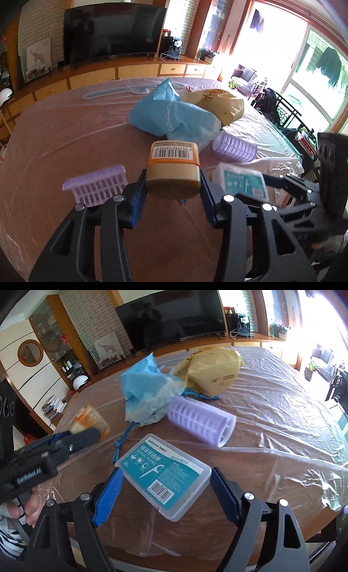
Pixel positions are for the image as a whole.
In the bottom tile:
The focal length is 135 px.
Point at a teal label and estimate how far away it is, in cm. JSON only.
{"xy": [165, 477], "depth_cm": 10.8}
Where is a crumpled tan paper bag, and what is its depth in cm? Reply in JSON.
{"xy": [211, 370], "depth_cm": 13.6}
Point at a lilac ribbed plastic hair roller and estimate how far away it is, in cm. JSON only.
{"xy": [200, 420], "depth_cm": 12.6}
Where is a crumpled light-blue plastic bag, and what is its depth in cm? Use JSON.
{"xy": [145, 392], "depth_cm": 16.6}
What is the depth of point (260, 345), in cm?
117.6
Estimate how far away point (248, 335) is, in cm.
117.4
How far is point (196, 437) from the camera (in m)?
0.155
